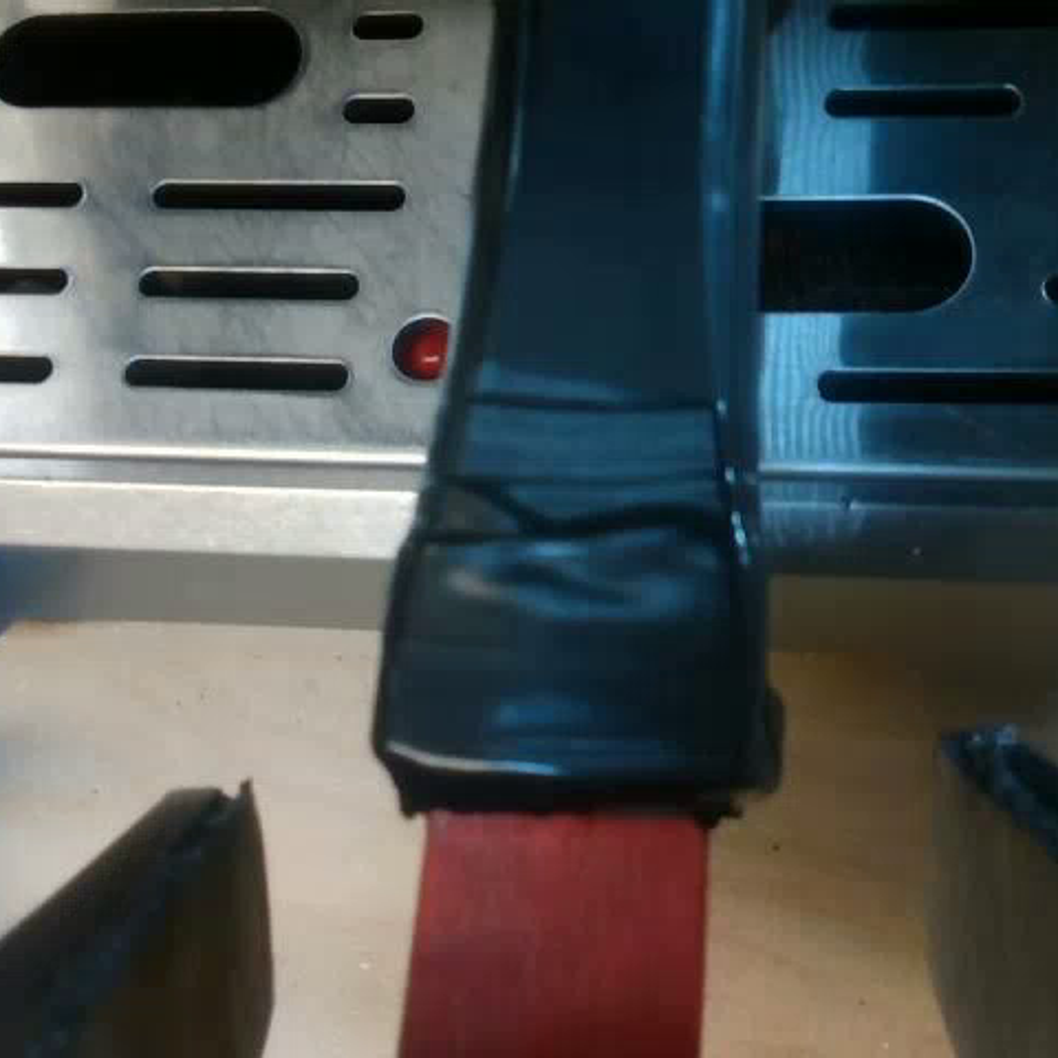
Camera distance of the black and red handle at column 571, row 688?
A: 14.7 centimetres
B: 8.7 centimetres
B
